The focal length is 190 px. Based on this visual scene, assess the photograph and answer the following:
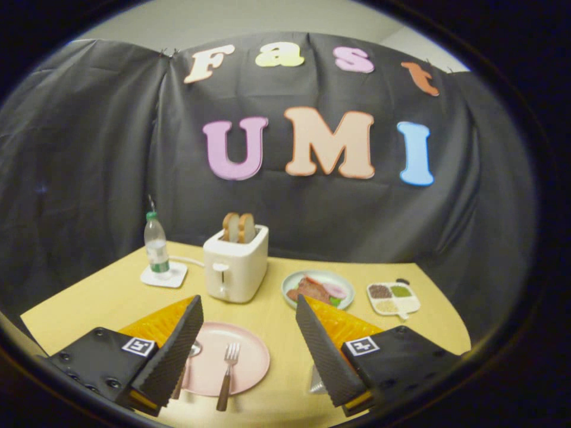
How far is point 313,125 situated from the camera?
70.0 centimetres

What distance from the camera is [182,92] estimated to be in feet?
2.413

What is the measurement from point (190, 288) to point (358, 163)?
764 millimetres

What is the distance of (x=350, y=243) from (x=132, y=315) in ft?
2.669

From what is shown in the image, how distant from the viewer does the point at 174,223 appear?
908mm

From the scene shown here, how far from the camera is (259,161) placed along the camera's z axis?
77.1 centimetres

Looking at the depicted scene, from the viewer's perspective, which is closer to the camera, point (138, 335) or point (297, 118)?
point (138, 335)

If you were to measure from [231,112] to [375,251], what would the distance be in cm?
93.3

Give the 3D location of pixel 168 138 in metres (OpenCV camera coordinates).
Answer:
(-0.583, -0.462, 0.798)

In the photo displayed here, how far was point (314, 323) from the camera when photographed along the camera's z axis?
99 mm

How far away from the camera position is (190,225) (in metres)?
0.894

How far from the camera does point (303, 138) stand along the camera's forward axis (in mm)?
720

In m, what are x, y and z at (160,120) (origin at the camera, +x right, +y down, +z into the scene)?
(-0.631, -0.584, 0.759)

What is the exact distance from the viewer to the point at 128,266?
492 millimetres

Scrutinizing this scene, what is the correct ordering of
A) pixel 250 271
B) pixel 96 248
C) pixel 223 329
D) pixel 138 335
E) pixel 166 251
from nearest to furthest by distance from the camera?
pixel 138 335, pixel 223 329, pixel 250 271, pixel 166 251, pixel 96 248

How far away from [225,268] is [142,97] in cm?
113.7

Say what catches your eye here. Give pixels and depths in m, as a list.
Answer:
- pink plate [251,356]: 0.261 m

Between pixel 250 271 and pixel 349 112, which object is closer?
pixel 250 271
